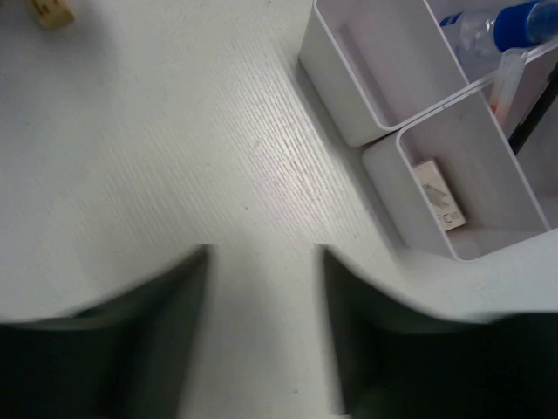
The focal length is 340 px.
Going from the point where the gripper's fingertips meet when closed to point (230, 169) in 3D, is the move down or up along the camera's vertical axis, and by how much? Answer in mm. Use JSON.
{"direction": "up", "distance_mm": 52}

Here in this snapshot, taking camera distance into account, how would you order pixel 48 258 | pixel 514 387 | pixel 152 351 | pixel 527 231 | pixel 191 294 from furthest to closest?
pixel 48 258
pixel 527 231
pixel 191 294
pixel 152 351
pixel 514 387

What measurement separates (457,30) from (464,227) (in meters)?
0.14

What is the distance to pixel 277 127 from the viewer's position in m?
0.27

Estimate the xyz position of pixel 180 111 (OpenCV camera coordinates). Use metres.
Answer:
(-0.077, -0.080, 0.264)

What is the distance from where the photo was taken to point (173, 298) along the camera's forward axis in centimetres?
8.8

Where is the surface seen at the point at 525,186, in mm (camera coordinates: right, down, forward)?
(141, -16, 194)

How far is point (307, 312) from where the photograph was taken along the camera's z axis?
0.901 feet

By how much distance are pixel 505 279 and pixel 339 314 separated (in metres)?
0.27

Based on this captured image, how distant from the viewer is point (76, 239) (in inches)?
10.12

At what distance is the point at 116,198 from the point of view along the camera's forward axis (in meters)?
0.26

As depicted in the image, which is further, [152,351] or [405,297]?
[405,297]

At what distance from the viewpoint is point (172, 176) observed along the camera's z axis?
0.865 ft

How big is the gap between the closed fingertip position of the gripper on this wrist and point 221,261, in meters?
0.13

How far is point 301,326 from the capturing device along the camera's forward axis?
27.4 centimetres

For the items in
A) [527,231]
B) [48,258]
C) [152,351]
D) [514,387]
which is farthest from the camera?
[48,258]

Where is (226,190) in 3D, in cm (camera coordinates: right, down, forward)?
(-4.1, -1.9, 26.8)

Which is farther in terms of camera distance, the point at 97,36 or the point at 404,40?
the point at 97,36

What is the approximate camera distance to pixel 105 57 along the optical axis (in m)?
0.26

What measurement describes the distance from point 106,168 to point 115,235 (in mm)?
52

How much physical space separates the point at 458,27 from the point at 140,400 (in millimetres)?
243

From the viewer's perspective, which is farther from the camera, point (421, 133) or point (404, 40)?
point (421, 133)

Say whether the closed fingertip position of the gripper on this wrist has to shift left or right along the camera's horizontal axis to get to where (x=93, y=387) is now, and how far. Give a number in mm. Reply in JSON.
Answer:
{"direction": "left", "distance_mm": 25}

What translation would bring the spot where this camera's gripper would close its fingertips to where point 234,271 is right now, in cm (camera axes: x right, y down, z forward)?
(-2.9, 2.8, 11.9)

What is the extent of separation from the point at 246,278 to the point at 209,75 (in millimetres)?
161

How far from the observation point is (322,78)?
0.819 feet

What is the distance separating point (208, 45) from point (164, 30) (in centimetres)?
3.5
